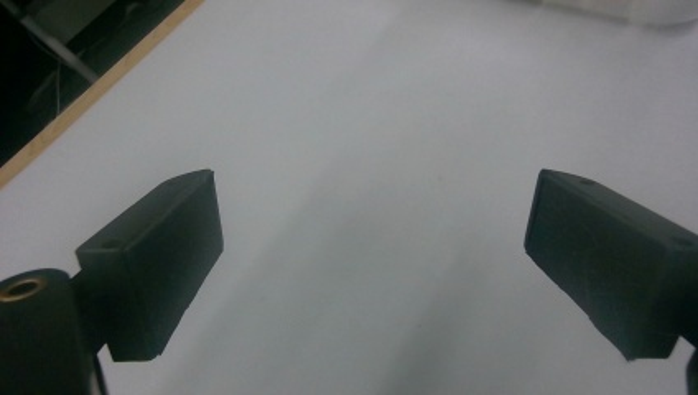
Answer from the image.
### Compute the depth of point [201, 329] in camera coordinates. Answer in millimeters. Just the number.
187

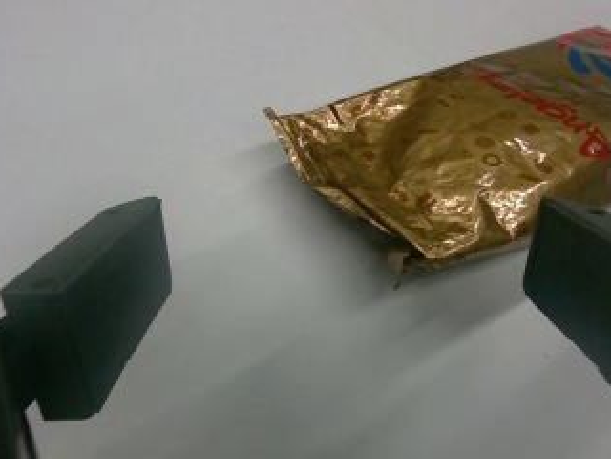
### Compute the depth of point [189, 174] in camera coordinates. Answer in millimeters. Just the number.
169

